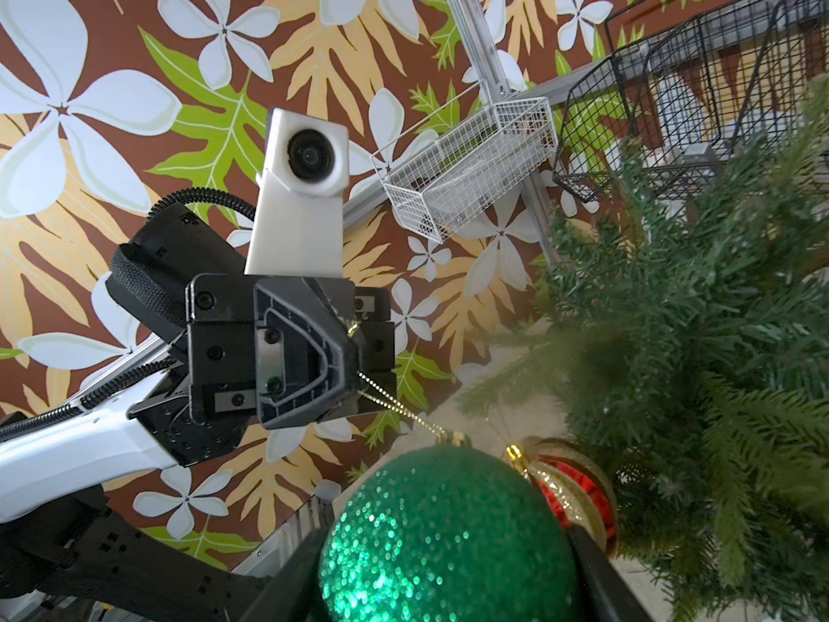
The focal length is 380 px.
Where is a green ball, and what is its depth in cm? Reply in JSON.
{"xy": [448, 571], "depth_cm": 6.5}
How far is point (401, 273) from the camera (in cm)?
74.7
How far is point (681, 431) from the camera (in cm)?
21.1
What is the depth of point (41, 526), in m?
0.341
